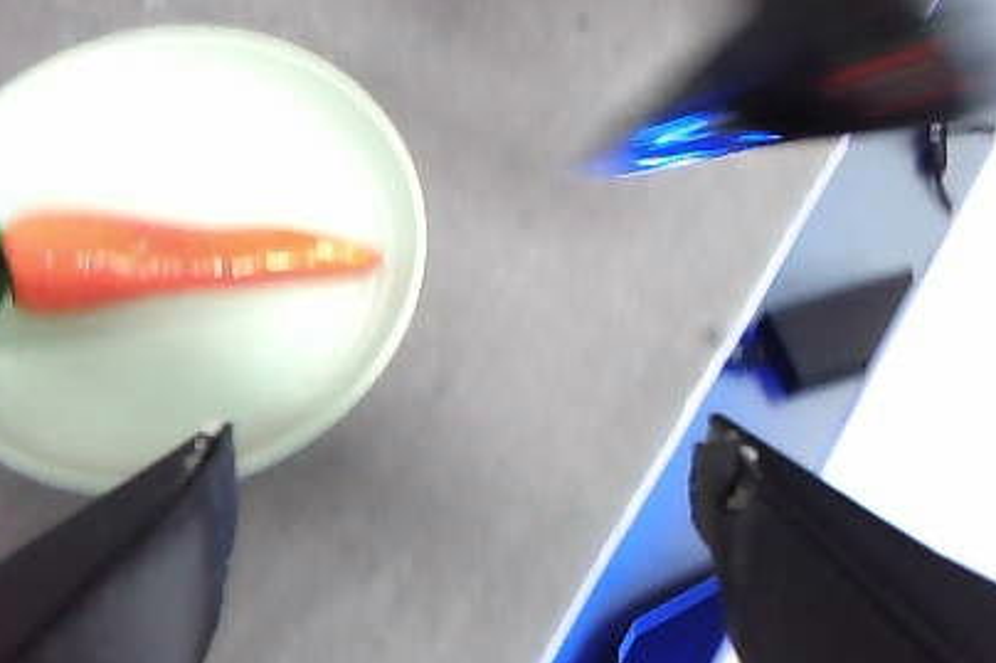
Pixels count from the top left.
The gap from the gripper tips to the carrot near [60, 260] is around 318 mm.
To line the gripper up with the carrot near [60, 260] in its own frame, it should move 150 mm left and 83 mm down.
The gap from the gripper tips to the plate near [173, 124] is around 375 mm.
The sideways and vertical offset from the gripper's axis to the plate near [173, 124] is 126 mm left and 53 mm down.
